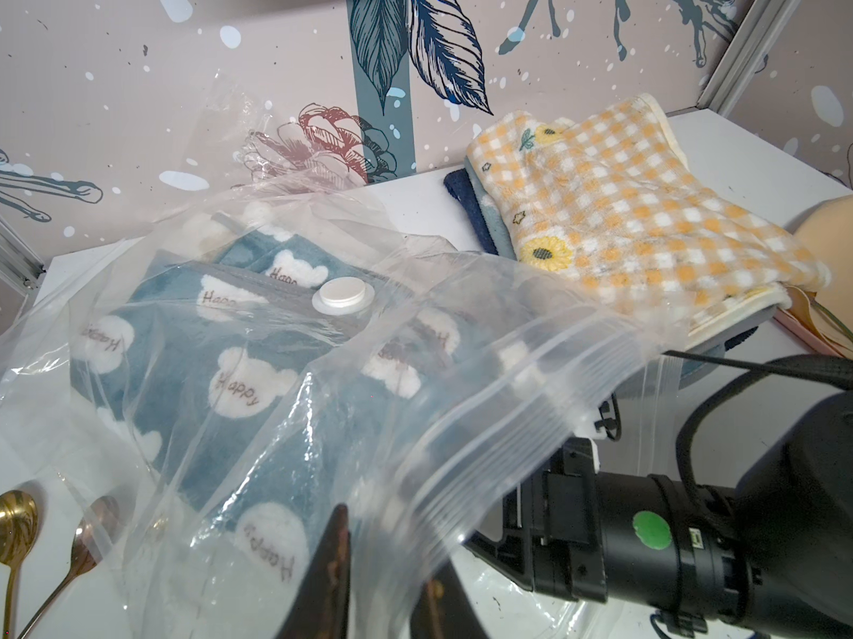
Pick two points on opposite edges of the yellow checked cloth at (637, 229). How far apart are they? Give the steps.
Actual size ≈ 31.8 cm
Opposite edges: (517, 112), (733, 323)
Size in pixels = √((733 − 517)² + (323 − 112)²) = 302 px
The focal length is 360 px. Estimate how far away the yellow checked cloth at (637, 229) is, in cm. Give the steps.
Depth = focal length × actual size ÷ size in pixels = 360 × 31.8 ÷ 302 = 37.9 cm
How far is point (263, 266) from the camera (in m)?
0.414
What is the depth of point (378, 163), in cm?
60.7
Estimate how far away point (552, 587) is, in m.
0.164
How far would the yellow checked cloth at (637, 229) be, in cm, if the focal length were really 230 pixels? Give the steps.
Depth = focal length × actual size ÷ size in pixels = 230 × 31.8 ÷ 302 = 24.2 cm
